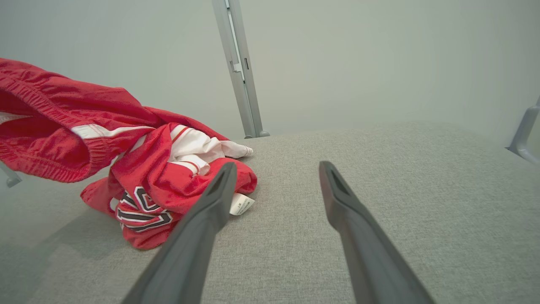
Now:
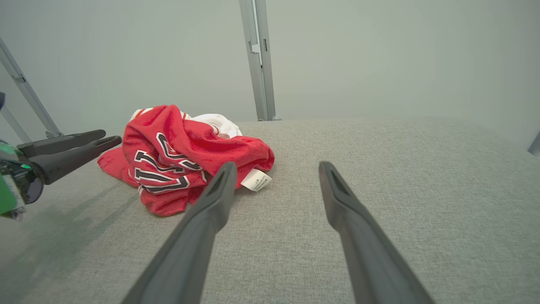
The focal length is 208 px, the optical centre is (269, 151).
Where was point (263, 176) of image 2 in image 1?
[245, 199]
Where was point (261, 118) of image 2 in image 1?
[248, 134]
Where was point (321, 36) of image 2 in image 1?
[299, 51]
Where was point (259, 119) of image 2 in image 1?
[246, 135]
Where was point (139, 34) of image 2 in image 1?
[122, 61]
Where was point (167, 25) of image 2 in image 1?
[148, 51]
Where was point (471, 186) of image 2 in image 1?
[451, 191]
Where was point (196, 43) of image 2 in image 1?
[178, 66]
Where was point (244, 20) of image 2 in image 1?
[224, 41]
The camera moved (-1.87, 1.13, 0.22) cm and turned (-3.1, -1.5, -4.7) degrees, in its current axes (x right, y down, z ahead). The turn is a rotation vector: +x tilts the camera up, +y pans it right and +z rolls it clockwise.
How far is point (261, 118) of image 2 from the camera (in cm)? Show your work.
Match in image 1: (248, 134)
Lens distortion: small
Corrected for the turn = (248, 134) rotated by (3.1, 1.5, 4.7) degrees = (255, 121)
Disparity in x = 255 − 261 = -6 px, too small to triangulate
Depth ≈ 79.1 cm
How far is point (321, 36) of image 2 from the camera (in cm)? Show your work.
Match in image 1: (299, 51)
Lens distortion: small
Corrected for the turn = (299, 51) rotated by (3.1, 1.5, 4.7) degrees = (314, 39)
Disparity in x = 314 − 321 = -7 px, too small to triangulate
Depth ≈ 62.5 cm
